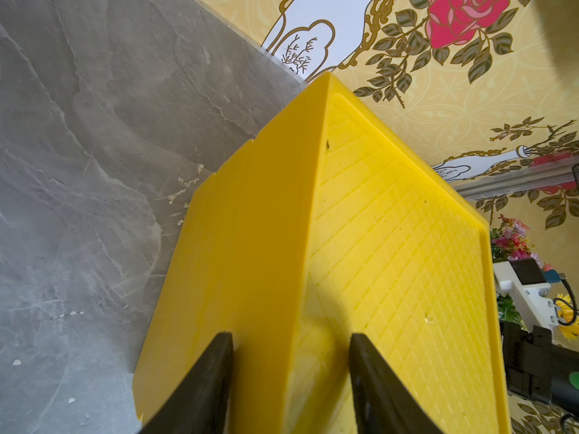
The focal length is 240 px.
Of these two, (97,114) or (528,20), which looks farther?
(528,20)

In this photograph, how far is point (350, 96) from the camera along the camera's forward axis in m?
0.119

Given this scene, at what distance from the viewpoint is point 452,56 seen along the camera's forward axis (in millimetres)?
387

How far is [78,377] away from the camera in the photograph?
0.202 m

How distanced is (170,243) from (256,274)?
20.0cm

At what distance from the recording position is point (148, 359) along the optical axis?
0.195 meters

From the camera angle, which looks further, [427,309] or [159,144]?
[159,144]

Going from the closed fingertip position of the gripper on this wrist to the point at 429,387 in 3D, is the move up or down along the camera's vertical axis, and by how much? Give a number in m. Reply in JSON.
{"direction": "down", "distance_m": 0.026}

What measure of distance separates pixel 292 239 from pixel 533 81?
0.569 metres

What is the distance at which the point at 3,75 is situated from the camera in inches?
7.88

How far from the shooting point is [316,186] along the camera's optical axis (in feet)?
0.292

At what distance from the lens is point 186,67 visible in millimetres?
300

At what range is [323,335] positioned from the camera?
0.084 m

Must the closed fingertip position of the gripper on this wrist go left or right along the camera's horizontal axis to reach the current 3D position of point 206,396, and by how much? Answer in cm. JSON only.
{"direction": "left", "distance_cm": 2.1}

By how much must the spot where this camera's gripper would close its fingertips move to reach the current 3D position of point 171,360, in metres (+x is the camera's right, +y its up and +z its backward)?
(-0.070, -0.034, -0.052)

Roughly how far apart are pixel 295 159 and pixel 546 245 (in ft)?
2.640

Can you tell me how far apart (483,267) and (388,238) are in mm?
117

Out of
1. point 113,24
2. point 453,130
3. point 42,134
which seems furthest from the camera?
point 453,130

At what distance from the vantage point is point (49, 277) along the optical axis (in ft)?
0.658

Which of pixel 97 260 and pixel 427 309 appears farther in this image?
pixel 97 260

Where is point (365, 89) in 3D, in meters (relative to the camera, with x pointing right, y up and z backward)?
(0.146, 0.230, -0.463)

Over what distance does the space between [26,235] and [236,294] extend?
0.216 m

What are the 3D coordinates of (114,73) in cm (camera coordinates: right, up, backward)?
(-18.6, 14.3, -25.1)

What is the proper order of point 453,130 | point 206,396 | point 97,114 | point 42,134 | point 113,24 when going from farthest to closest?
point 453,130 > point 113,24 > point 97,114 > point 42,134 > point 206,396

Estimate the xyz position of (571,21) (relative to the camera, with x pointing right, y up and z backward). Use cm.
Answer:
(38.1, 24.7, -32.6)

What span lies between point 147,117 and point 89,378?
0.240m

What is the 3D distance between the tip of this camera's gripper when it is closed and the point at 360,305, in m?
0.034
